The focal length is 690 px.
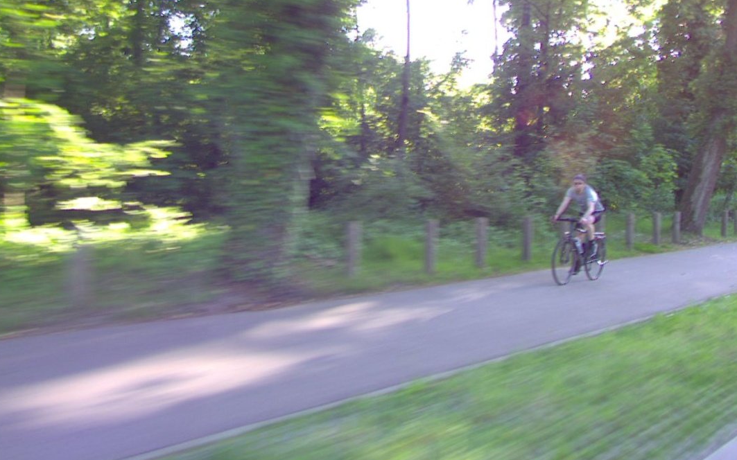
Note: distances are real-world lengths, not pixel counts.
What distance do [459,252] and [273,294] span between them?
18.9 feet

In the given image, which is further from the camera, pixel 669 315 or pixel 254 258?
pixel 669 315

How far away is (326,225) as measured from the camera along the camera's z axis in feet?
44.7

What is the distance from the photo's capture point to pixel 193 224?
1226 centimetres

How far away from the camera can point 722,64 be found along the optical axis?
69.4 feet

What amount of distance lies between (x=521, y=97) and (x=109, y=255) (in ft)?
85.2

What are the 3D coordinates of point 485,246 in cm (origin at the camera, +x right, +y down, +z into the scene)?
(229, 32, 1439)

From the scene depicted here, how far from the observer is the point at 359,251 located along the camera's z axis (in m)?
11.4

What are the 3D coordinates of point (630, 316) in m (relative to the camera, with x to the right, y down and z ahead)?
(3.01, 0.96, 8.63)

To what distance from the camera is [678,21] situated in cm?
3055

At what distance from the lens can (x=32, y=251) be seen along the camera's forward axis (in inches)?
303

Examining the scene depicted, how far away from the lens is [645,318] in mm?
8578

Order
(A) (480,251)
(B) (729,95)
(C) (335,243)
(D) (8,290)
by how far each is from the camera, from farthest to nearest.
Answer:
(B) (729,95) > (A) (480,251) > (C) (335,243) > (D) (8,290)

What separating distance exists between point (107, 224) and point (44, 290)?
2.39m

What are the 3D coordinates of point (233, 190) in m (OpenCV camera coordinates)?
(-1.60, -0.44, 8.01)

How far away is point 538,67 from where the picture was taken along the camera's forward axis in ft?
111

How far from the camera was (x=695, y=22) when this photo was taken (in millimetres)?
30526

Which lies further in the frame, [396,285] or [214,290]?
[396,285]

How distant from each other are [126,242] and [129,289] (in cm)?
147

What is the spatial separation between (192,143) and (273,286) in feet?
30.4

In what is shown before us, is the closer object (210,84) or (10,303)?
(10,303)

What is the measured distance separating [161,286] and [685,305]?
256 inches

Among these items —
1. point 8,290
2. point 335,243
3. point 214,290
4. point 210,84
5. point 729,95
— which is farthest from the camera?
point 729,95
